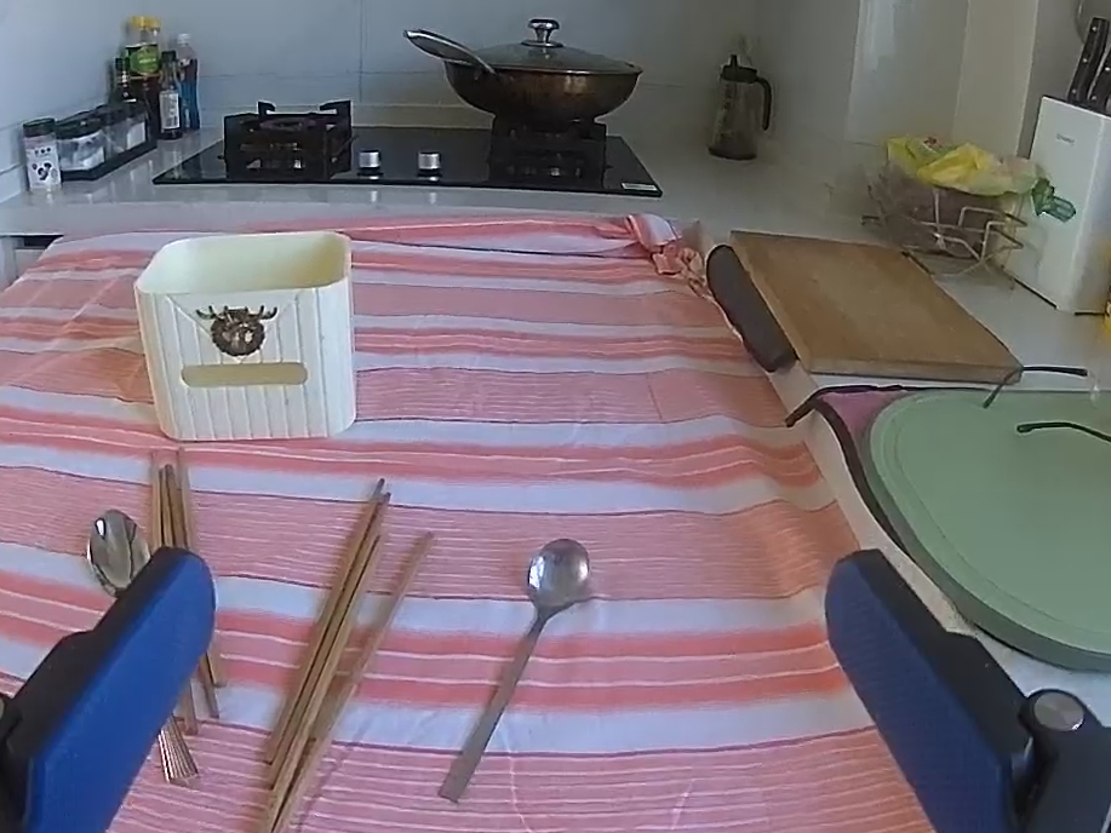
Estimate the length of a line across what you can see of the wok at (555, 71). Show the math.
True size ~ 29.2 cm
Edges: (449, 81), (636, 65)
Size in the image = sqrt((636 - 449)**2 + (81 - 65)**2) = 188 px
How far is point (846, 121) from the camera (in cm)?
96.3
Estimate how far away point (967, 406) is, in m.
0.481
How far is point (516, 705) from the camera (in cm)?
34.4
